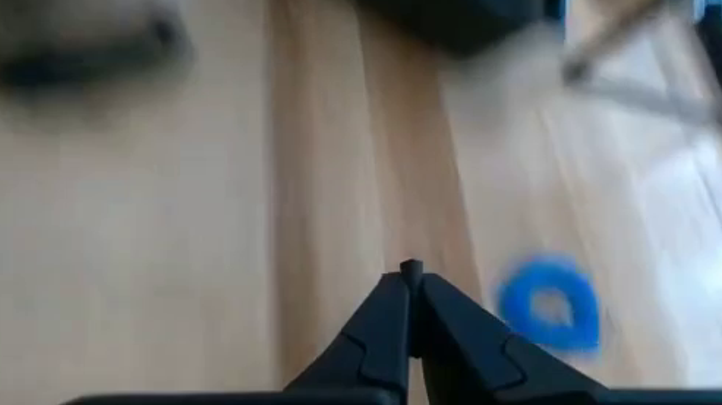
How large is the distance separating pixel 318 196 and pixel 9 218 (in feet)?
0.30

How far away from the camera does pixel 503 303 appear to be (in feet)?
0.63

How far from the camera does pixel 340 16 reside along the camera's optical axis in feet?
0.70

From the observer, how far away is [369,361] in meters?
0.06

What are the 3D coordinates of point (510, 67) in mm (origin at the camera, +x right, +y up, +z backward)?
(83, 75, -262)

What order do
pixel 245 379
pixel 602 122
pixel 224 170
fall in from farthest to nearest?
pixel 602 122 → pixel 224 170 → pixel 245 379

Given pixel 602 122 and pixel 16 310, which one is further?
pixel 602 122

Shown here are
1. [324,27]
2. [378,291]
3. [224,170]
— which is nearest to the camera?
[378,291]

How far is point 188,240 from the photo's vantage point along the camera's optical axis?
0.14m

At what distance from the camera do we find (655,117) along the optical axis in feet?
1.06

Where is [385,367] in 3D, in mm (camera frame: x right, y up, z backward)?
(3, -22, -63)

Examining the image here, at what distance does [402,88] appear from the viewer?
214 mm

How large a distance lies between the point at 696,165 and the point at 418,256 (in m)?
0.26

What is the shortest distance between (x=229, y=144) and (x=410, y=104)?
0.284 feet

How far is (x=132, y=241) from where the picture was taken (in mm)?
138

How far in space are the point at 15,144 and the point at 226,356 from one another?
0.08m

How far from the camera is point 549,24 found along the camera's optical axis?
0.19 meters

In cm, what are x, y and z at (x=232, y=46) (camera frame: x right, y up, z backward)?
(-4.8, 5.9, -18.0)

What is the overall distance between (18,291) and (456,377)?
0.369 feet

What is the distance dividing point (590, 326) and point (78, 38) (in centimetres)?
23.0

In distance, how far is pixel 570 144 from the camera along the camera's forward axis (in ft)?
0.86

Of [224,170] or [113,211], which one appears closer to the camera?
[113,211]

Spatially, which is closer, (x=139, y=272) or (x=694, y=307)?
(x=139, y=272)
